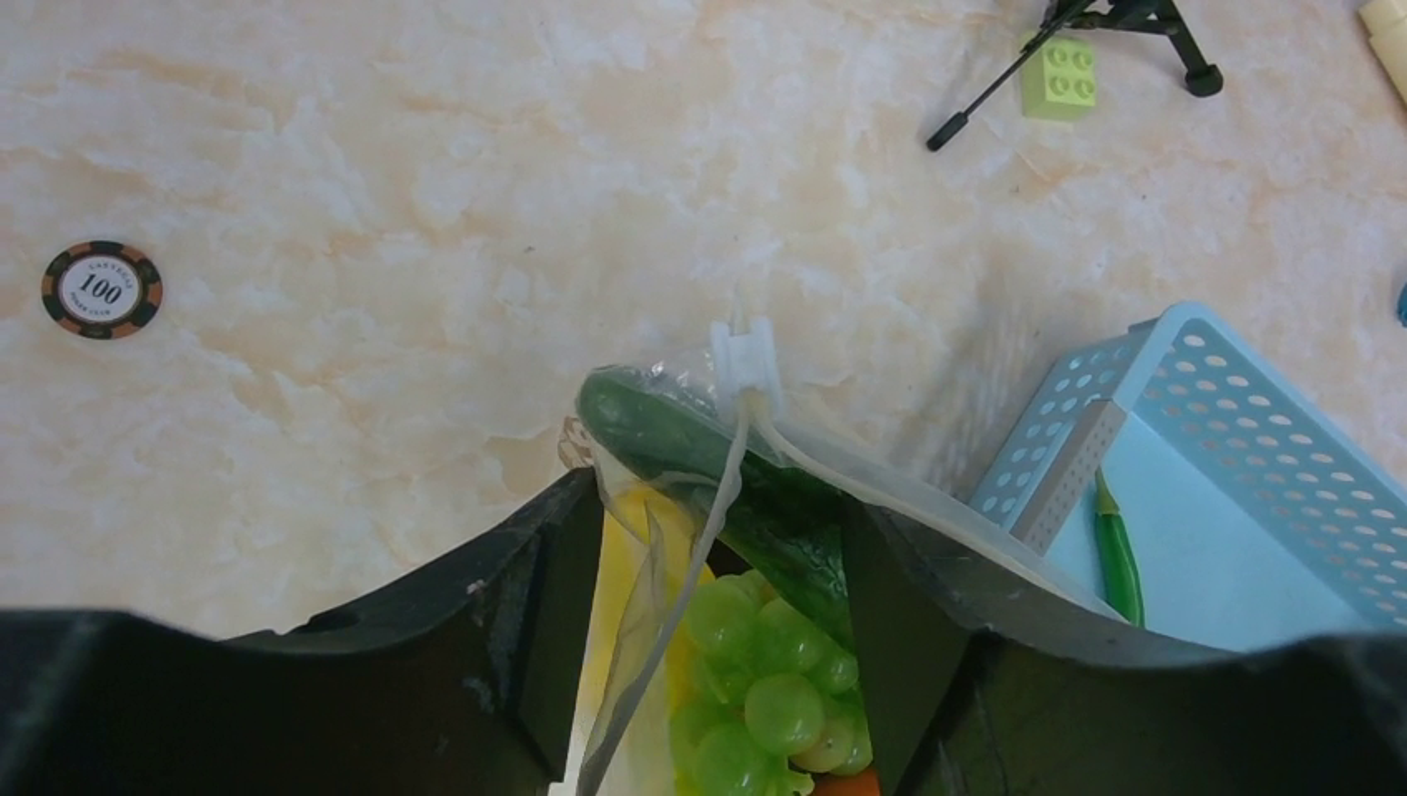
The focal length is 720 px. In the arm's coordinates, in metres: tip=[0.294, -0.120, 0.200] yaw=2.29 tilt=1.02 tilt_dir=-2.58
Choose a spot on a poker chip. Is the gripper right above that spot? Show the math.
Poker chip: pixel (100, 274)
Spot straight below the gripper: (611, 493)
Gap right in the picture: about -0.206 m
Gap up in the picture: about 0.086 m
Picture right, in the arm's axes = (cos(yaw), sin(yaw)) = (cos(2.29), sin(2.29)) = (-0.659, 0.752)
Picture up, in the arm's axes = (-sin(yaw), cos(yaw)) = (-0.752, -0.659)
Move = gap right * picture right + gap up * picture up = -0.206 * (-0.659, 0.752) + 0.086 * (-0.752, -0.659) = (0.071, -0.212) m
New position = tip + move = (0.294, -0.120) + (0.071, -0.212) = (0.365, -0.332) m
Length of the move = sqrt(0.071^2 + (-0.212)^2) = 0.224 m
Lined up (within 0.02 m)? 0.224 >= 0.02, so no
